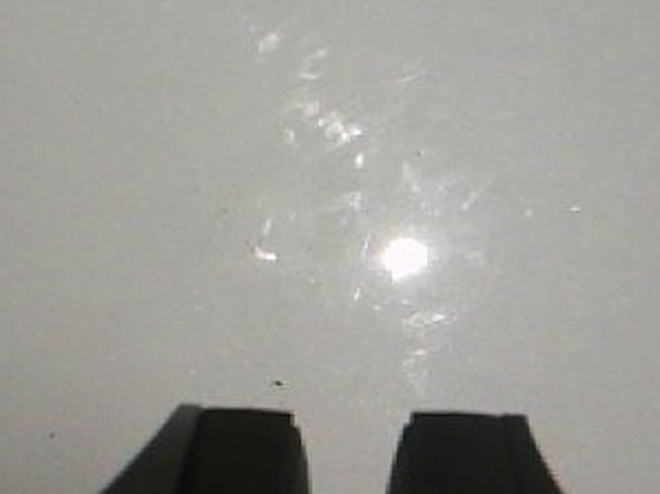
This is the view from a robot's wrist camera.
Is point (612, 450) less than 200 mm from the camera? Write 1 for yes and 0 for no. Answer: 0
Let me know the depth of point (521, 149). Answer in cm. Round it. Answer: 38 cm.
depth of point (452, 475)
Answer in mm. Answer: About 103 mm from the camera.
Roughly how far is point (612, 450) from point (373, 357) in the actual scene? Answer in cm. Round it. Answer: Straight line: 8 cm.
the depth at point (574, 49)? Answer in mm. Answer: That's 400 mm.
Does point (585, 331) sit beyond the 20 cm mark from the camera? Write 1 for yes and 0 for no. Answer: 1
